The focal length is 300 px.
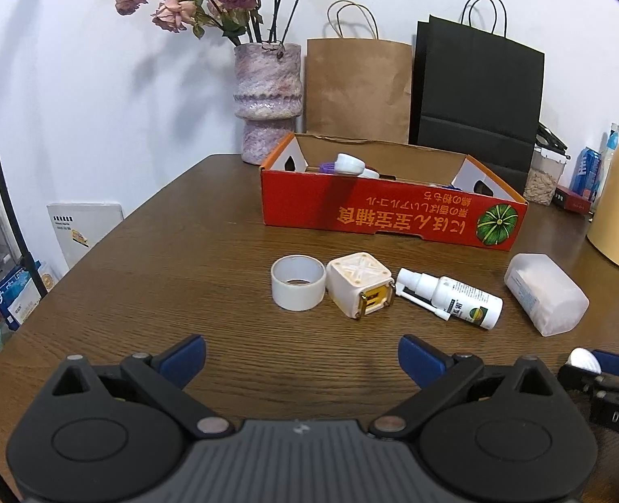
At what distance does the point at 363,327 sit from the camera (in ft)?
0.742

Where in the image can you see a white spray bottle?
[452, 301]

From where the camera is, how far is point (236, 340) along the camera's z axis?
0.695 feet

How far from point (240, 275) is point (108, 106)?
72.2cm

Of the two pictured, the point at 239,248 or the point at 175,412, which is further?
the point at 239,248

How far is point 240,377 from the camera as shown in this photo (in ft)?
0.605

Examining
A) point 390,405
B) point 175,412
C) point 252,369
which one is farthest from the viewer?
point 252,369

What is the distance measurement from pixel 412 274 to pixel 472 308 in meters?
0.061

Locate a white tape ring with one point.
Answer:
(298, 288)

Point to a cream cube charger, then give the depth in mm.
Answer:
[360,289], 217 mm

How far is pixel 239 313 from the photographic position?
23.5 cm

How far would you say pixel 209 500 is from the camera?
0.035 metres

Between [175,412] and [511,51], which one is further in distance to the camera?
[511,51]

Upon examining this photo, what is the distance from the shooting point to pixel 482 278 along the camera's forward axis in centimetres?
28.5

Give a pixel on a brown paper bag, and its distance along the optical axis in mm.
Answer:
[359, 88], 503 mm

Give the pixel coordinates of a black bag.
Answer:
(476, 93)

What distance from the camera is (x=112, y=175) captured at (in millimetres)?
731

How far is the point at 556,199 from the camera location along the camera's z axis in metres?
0.526

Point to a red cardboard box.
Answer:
[389,212]

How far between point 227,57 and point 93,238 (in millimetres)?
743

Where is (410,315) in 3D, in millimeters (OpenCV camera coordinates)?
(84, 52, 238)

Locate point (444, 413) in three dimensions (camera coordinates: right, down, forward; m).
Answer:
(0.033, 0.038, 0.060)

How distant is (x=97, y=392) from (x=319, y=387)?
145 millimetres
